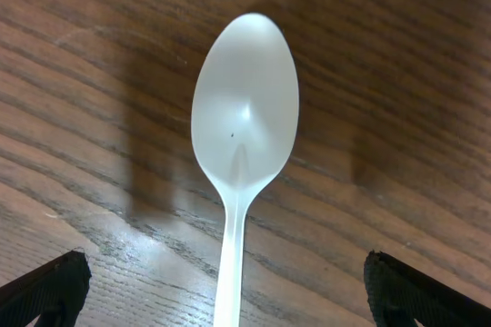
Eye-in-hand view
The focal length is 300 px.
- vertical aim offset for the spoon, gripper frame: 4.0 centimetres up
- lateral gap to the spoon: 0.8 centimetres to the right
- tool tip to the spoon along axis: 3.2 centimetres
